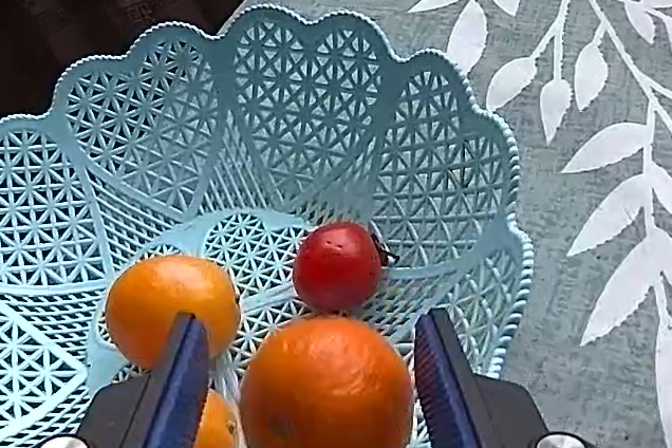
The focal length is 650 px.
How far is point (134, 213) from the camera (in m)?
0.262
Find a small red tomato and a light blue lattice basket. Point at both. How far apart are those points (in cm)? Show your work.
Small red tomato: pixel (337, 264), depth ≈ 20.2 cm
Light blue lattice basket: pixel (238, 140), depth ≈ 26.2 cm
Offset in the image plane ≈ 5.6 cm
Depth offset = 26.2 − 20.2 = 6.0 cm
Total distance = √(offset in the image plane² + depth offset²) = √(5.6² + 6.0²) = 8.2 cm
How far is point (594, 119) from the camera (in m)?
0.230
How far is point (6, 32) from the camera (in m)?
1.281
